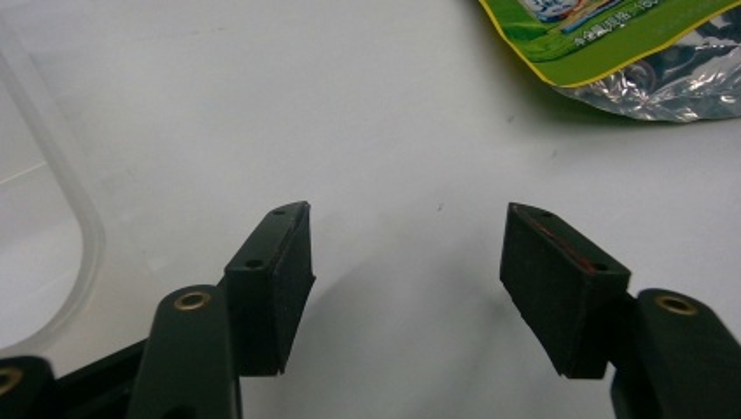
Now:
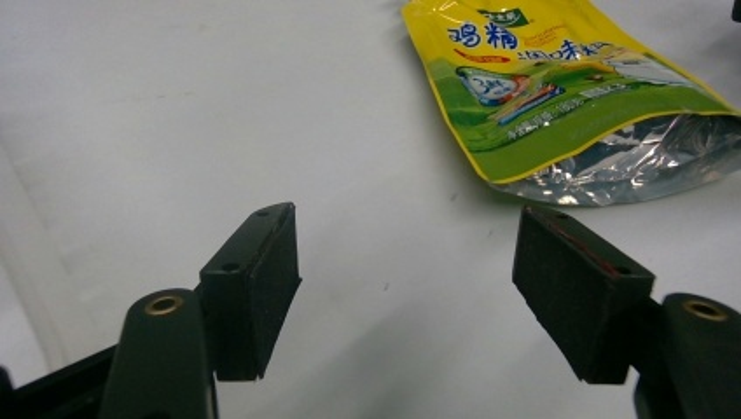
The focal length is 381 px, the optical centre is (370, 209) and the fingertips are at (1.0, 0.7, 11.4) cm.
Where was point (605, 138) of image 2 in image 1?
[695, 36]
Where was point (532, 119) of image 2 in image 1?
[604, 22]
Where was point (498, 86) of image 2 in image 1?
[556, 5]
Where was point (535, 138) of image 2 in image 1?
[609, 41]
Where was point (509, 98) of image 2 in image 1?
[570, 13]
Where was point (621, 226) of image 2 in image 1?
[707, 146]
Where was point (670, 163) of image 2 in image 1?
out of view
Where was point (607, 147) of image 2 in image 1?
[695, 52]
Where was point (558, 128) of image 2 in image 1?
[638, 26]
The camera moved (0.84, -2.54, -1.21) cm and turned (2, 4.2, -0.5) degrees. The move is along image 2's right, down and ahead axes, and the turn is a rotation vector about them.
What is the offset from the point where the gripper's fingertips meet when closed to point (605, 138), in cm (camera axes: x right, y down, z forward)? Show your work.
In image 1: (695, 36)
Lens distortion: small
Without the rotation = (695, 36) rotated by (-2, -4.2, 0.5) degrees = (647, 63)
Shift in y = 63 − 138 = -75 px
Pixels from centre = 63 − 209 = -146 px
Depth = (focal length × move down − pixels from centre × move ahead) ÷ shift = (381 × (-2.54) − (-146) × (-1.21)) ÷ (-75) = (-967.74 − 176.66) ÷ (-75) = -1144.4 ÷ (-75) = 15.3 cm
Right of the camera = (x − centre x) × depth ÷ focal length = (605 − 370) × 15.3 ÷ 381 = 9.4 cm
Down from the camera = (y − centre y) × depth ÷ focal length = (138 − 209) × 15.3 ÷ 381 = -2.9 cm
Offset = (right, down, depth) − fingertips = (9.4, -2.9, 15.3) − (1.0, 0.7, 11.4) = (8.4, -3.6, 3.9) cm
Is that point where the fingertips would close? no
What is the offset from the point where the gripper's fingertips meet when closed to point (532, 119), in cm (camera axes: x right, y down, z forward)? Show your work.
In image 1: (604, 22)
Lens distortion: small
Without the rotation = (604, 22) rotated by (-2, -4.2, 0.5) degrees = (565, 47)
Shift in y = 47 − 119 = -72 px
Pixels from centre = 47 − 209 = -162 px
Depth = (focal length × move down − pixels from centre × move ahead) ÷ shift = (381 × (-2.54) − (-162) × (-1.21)) ÷ (-72) = (-967.74 − 196.02) ÷ (-72) = -1163.76 ÷ (-72) = 16.2 cm
Right of the camera = (x − centre x) × depth ÷ focal length = (532 − 370) × 16.2 ÷ 381 = 6.9 cm
Down from the camera = (y − centre y) × depth ÷ focal length = (119 − 209) × 16.2 ÷ 381 = -3.8 cm
Offset = (right, down, depth) − fingertips = (6.9, -3.8, 16.2) − (1.0, 0.7, 11.4) = (5.9, -4.5, 4.8) cm
Is that point where the fingertips would close? no
